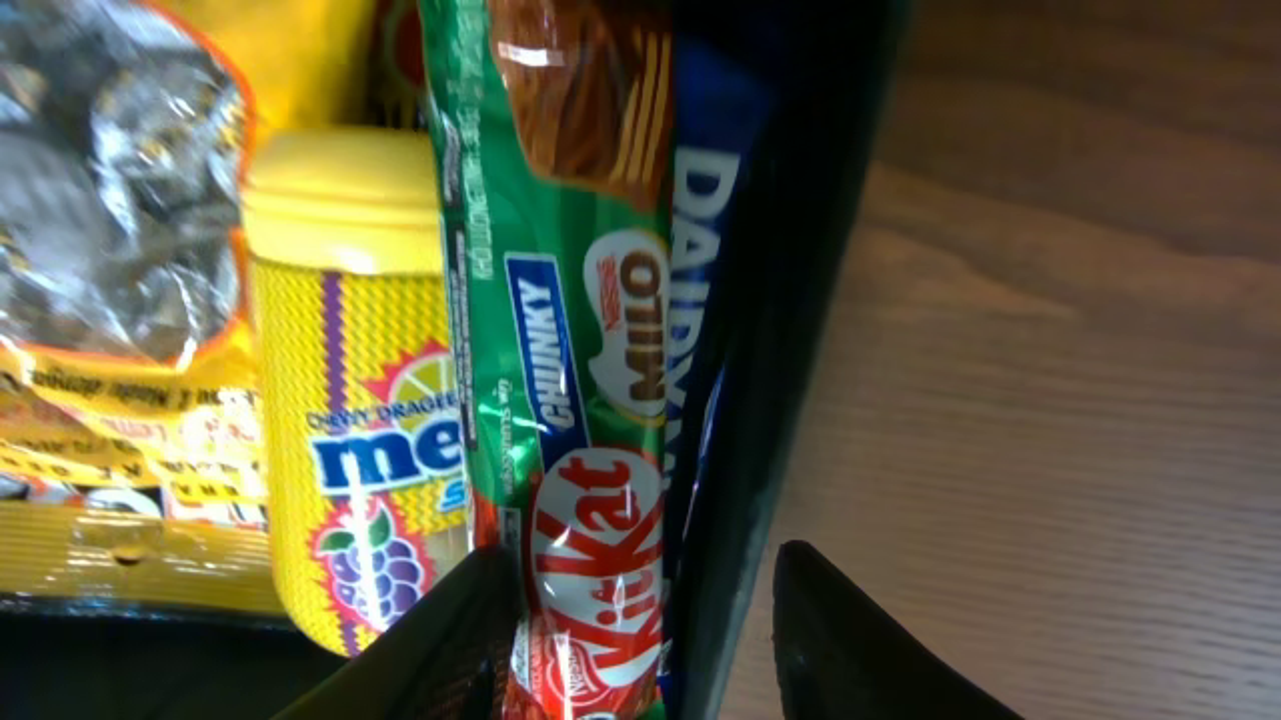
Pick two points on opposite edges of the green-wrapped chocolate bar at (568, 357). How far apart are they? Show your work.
Actual span: about 2.8 cm
Opposite edges: (457, 361), (663, 355)
Span in pixels = sqrt((663 - 457)^2 + (361 - 355)^2) = 206 px
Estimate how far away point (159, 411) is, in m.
0.141
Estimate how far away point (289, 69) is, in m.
0.114
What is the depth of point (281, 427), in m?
0.109
